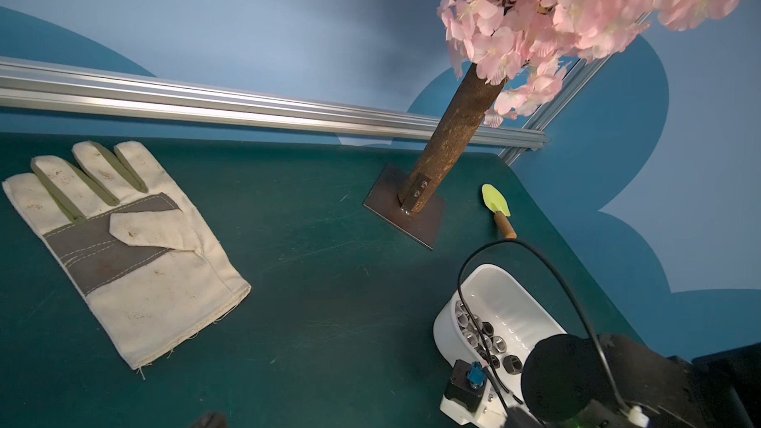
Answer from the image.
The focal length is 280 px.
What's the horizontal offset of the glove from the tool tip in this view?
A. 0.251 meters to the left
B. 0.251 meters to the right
A.
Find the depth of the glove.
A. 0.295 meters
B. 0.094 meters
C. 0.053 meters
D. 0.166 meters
A.
